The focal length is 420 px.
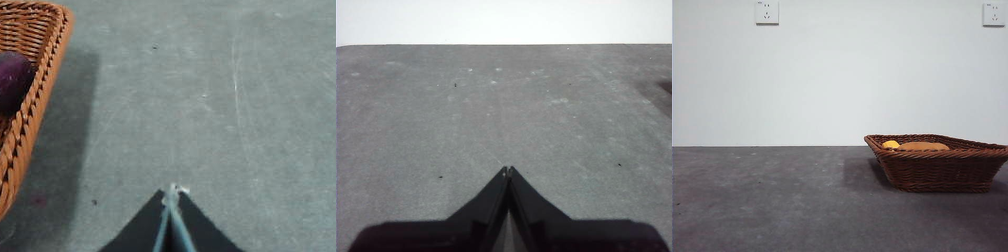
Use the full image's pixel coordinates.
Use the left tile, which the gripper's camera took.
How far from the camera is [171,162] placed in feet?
1.053

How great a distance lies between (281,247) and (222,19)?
1.234 ft

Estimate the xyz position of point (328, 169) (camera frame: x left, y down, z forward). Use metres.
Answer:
(-0.123, 0.033, 0.326)

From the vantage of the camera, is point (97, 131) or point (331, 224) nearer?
point (331, 224)

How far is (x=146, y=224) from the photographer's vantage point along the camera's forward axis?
10.3cm

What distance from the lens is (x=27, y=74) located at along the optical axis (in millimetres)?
340

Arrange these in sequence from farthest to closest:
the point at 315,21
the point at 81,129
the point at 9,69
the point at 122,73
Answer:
1. the point at 315,21
2. the point at 122,73
3. the point at 81,129
4. the point at 9,69

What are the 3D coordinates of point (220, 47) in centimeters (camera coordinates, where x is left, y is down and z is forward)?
(-6.1, -9.2, 49.3)

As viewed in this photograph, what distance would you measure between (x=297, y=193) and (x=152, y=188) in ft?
0.338

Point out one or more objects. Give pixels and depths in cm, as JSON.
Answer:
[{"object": "basket", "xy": [30, 108], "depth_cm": 25.8}]

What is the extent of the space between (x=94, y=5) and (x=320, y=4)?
34.1 cm

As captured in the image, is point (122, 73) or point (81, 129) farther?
point (122, 73)

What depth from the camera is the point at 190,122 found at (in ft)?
1.197

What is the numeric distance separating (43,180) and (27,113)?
61mm

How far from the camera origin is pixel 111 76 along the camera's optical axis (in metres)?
0.423

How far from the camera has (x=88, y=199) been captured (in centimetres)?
28.4

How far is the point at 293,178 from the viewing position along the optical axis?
0.314 m

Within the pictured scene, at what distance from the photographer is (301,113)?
387 mm
